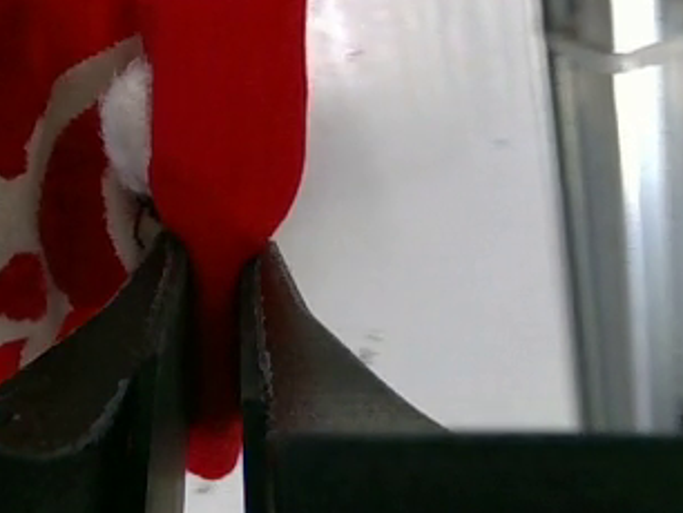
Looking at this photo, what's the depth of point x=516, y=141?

roughly 6.8 inches

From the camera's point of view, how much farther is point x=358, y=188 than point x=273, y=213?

roughly 1.1 inches

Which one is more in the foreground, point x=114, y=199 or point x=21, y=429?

point x=21, y=429

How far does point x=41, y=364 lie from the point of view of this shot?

roughly 3.5 inches

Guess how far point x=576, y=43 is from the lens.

roughly 6.6 inches

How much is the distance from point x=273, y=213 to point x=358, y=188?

roughly 1.3 inches

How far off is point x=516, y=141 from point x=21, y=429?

roughly 4.9 inches

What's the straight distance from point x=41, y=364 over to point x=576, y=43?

roughly 4.8 inches

